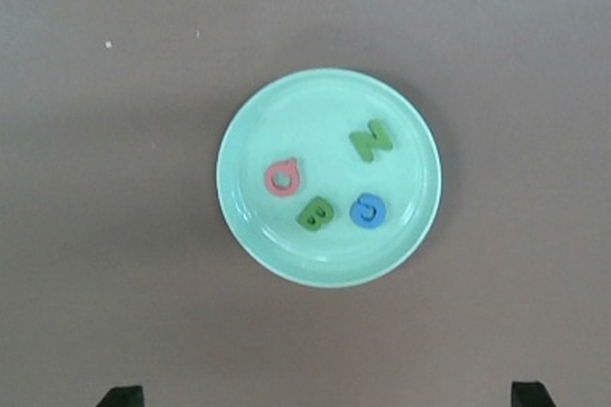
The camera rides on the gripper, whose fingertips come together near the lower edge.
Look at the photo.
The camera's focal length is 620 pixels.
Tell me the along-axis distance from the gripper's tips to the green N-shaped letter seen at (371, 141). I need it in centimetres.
40.0 centimetres or so.
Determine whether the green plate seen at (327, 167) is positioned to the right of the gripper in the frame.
no
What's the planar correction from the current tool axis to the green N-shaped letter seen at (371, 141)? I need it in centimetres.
You'd move 1.6 centimetres to the right and 3.8 centimetres up.
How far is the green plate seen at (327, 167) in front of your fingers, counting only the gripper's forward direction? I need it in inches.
Approx. 16.1 inches.
